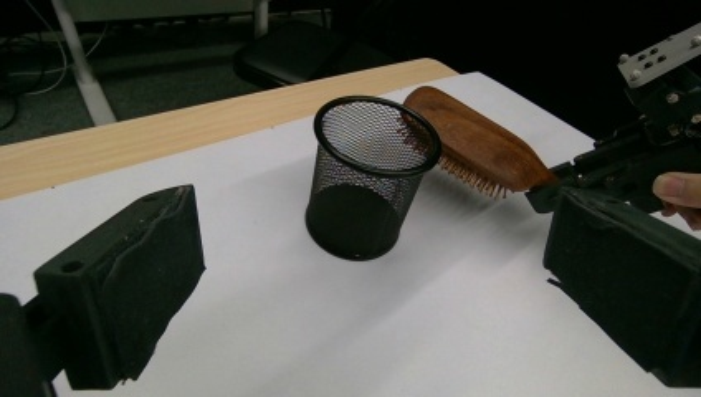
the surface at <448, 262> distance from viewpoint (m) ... 0.306
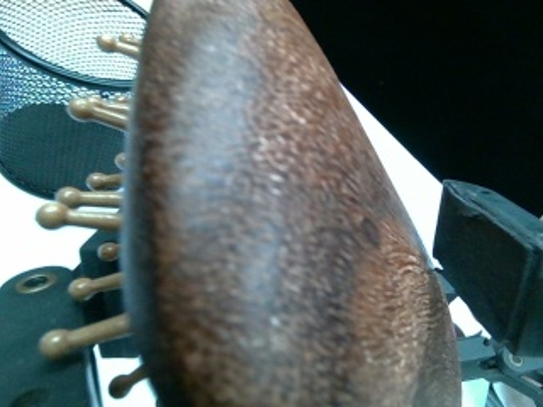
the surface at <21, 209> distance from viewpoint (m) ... 0.219
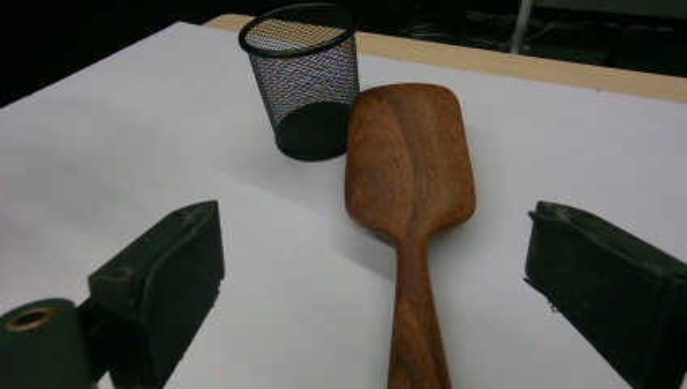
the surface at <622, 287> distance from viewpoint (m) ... 0.067
